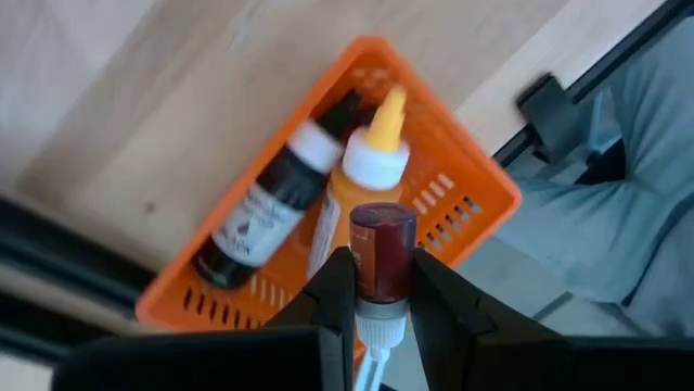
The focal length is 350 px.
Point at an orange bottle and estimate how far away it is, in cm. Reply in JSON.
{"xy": [364, 179], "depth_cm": 15.5}
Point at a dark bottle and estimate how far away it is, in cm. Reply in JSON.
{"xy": [240, 248], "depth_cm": 17.7}
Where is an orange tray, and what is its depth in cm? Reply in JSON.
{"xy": [461, 193], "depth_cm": 18.8}
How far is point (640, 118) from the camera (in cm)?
64.7
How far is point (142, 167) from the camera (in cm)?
18.3
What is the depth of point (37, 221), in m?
0.18
